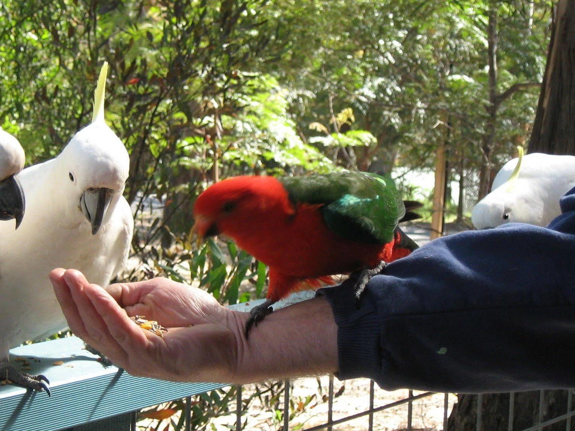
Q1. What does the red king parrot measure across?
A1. Around 10.6 centimetres

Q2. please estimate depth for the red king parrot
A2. Around 91.5 centimetres

